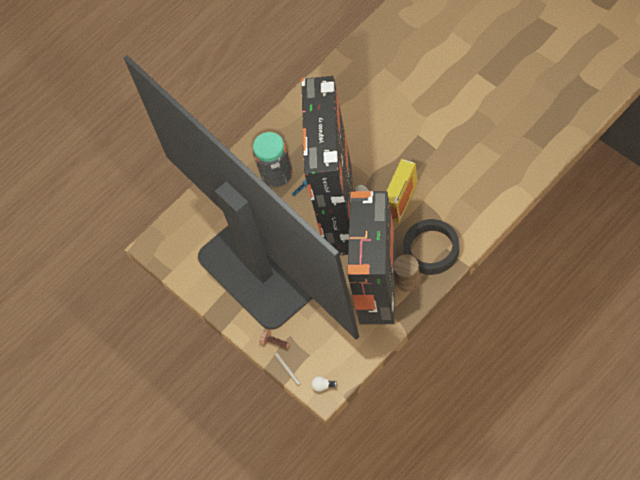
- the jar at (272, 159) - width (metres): 0.06
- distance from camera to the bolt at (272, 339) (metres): 2.33
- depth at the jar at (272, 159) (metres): 2.41
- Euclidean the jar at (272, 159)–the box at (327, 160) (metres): 0.27
